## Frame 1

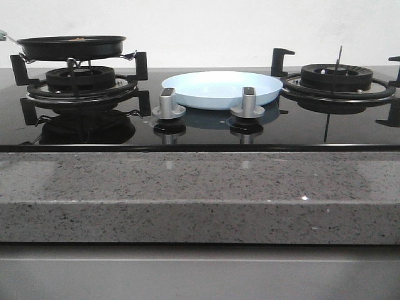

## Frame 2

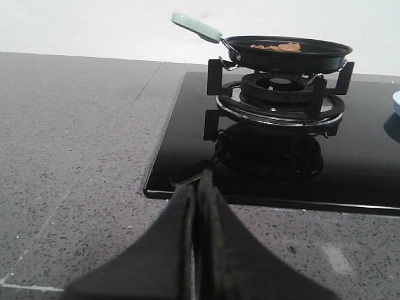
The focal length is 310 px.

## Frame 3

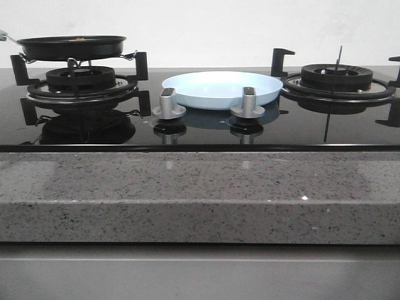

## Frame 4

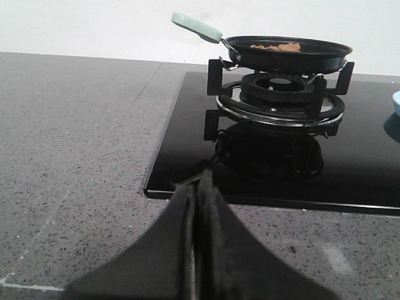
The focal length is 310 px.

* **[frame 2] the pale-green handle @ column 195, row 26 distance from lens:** 0.355 m
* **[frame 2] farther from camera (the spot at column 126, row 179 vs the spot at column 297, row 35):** the spot at column 297, row 35
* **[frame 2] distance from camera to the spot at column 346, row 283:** 0.189 m
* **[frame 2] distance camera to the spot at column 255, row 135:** 0.357 m
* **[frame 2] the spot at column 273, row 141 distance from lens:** 0.348 m
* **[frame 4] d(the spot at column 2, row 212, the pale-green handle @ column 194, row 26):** 0.262 m
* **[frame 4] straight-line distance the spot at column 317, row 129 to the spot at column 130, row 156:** 0.225 m
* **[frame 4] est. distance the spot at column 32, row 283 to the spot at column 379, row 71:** 0.757 m
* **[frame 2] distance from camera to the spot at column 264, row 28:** 0.664 m
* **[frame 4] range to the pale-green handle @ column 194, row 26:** 0.355 m
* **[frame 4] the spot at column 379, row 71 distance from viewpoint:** 0.697 m
